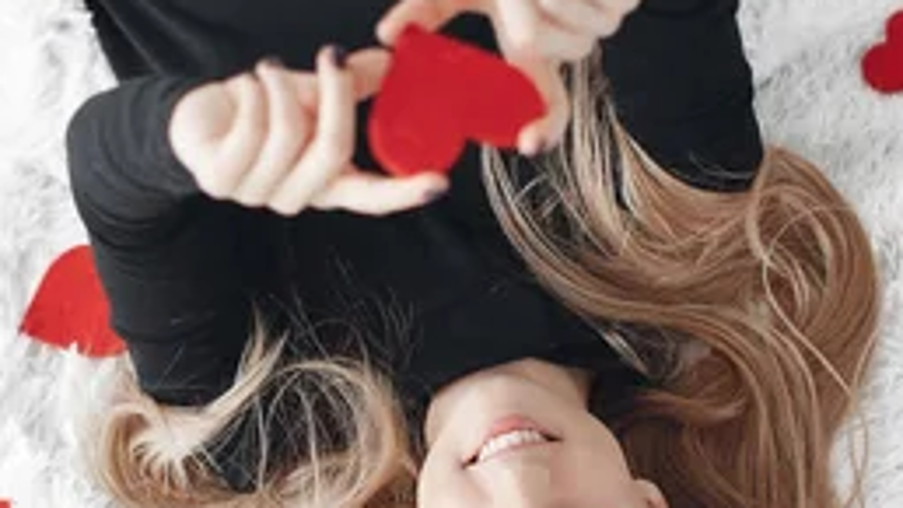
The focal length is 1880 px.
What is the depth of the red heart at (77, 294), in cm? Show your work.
Edges: (79, 244), (79, 354)
True size ≈ 8.0 cm
Apparent size = 354 - 244 = 110 px
Distance = focal length * true size / apparent size = 1880 * 8.0 / 110 = 136.7 cm
